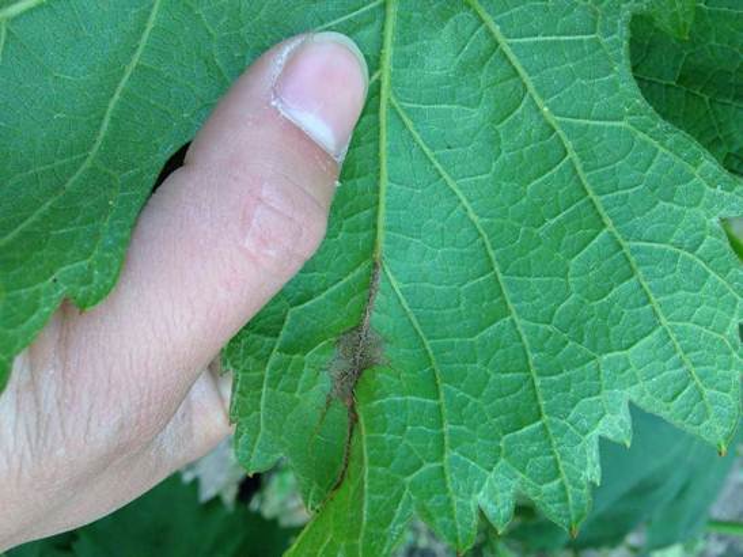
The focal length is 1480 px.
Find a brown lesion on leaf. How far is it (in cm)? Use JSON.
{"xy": [353, 366], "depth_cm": 20.8}
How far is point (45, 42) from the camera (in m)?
0.191
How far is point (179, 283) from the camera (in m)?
0.185
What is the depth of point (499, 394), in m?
0.210
